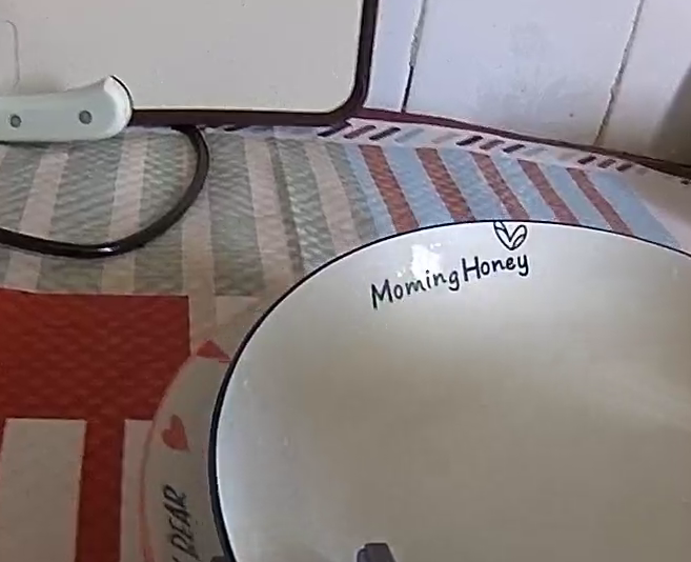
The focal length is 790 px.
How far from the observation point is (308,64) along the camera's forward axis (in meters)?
0.43

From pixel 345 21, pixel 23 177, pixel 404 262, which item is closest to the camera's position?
pixel 404 262

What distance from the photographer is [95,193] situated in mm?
357

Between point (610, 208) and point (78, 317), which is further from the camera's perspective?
point (610, 208)

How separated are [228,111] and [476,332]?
0.820 ft

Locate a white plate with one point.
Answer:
(551, 433)

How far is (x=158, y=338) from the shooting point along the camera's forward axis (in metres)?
0.29

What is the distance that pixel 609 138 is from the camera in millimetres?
544

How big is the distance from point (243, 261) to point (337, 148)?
0.14 metres

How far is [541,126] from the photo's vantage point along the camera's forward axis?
53.1cm

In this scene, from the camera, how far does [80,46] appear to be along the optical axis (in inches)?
15.62

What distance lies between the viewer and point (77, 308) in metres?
0.29

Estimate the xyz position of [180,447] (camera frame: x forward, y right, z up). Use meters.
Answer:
(0.182, -0.040, -0.040)

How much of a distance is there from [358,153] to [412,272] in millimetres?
219

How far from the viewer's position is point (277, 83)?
0.43 m

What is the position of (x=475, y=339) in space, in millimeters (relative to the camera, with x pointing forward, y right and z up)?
(233, 39, -17)

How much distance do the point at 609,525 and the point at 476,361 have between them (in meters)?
0.06

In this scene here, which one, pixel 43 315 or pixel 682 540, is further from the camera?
pixel 43 315
